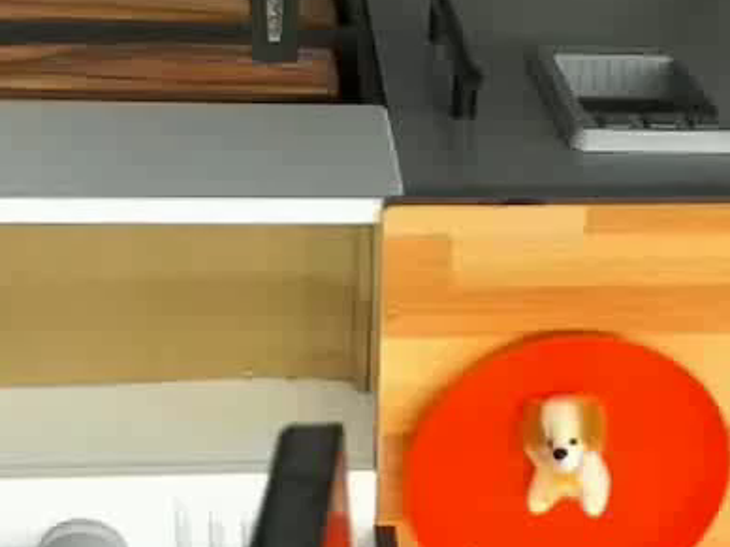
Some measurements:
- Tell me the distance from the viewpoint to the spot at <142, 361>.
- 85.3 centimetres.
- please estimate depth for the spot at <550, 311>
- 73.0 centimetres.
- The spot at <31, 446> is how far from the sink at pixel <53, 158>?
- 16.6 centimetres.
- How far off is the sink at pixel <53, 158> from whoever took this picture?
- 76.1 centimetres.
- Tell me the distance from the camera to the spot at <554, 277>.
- 72.2 centimetres.
